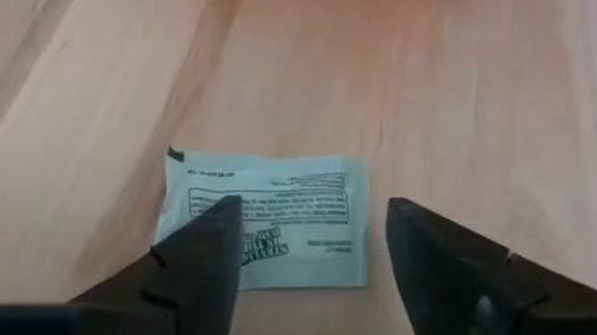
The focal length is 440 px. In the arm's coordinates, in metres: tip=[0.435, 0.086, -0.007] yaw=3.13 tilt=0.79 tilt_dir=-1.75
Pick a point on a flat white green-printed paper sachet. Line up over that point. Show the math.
Flat white green-printed paper sachet: pixel (266, 216)
Going straight down, the gripper lands at: (313, 215)
Gap right in the picture ≈ -0.012 m
Gap up in the picture ≈ -0.001 m
Picture right, in the arm's axes = (cos(yaw), sin(yaw)) = (cos(3.13), sin(3.13)) = (-1.000, 0.012)
Picture up, in the arm's axes = (-sin(yaw), cos(yaw)) = (-0.012, -1.000)
Move = gap right × picture right + gap up × picture up = -0.012 × (-1.000, 0.012) + (-0.001) × (-0.012, -1.000) = (0.012, 0.001) m
Target = tip + move = (0.435, 0.086) + (0.012, 0.001) = (0.447, 0.087) m
Length of the move = √(0.012² + 0.001²) = 0.012 m
Lined up before moving (within 0.02 m)? 0.012 < 0.02, so yes
